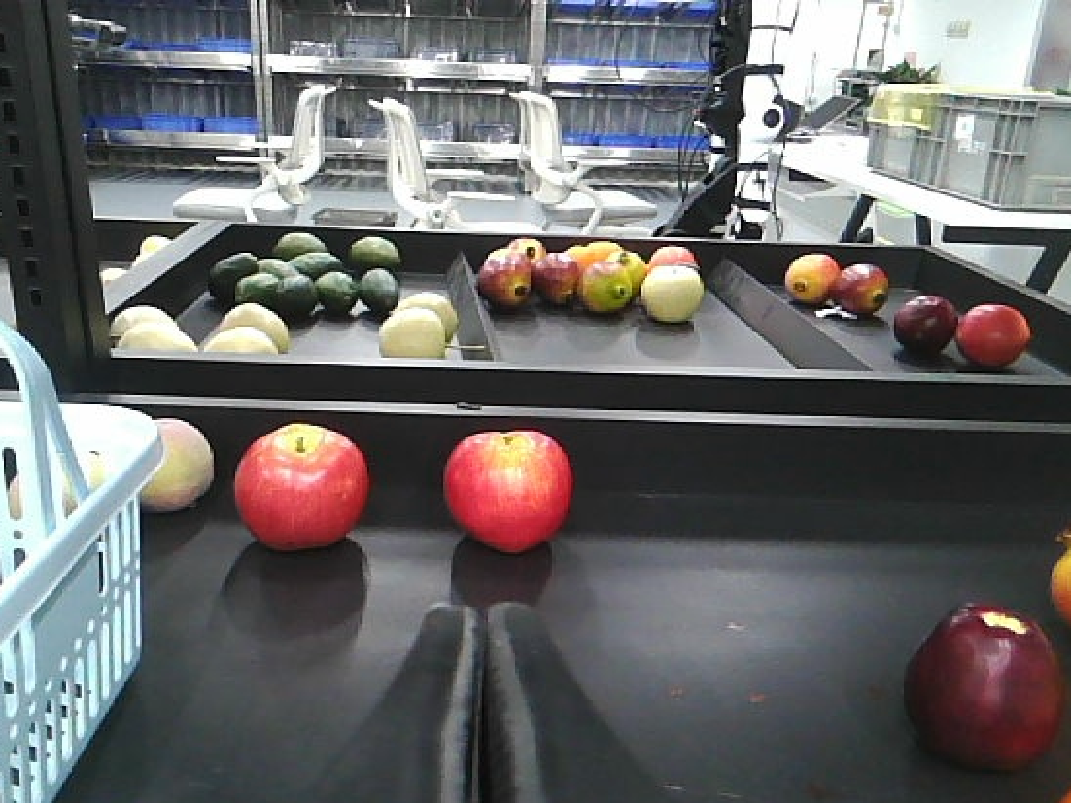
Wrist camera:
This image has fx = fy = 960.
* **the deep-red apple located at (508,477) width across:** 9.5 cm
